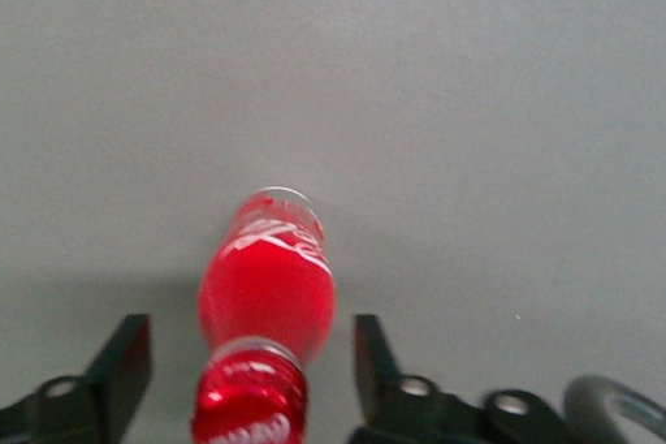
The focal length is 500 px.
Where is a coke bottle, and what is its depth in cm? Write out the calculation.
Location: (266, 296)
Endpoints: (200, 328), (326, 335)
Span in the image = sqrt((326 - 200)^2 + (335 - 328)^2) = 126 px
Physical span ≈ 3.9 cm
Depth = focal length * physical span / span in the image = 500 * 3.9 / 126 = 15.5 cm
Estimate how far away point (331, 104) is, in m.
0.29
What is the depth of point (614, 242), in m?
0.30
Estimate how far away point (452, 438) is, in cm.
9.4
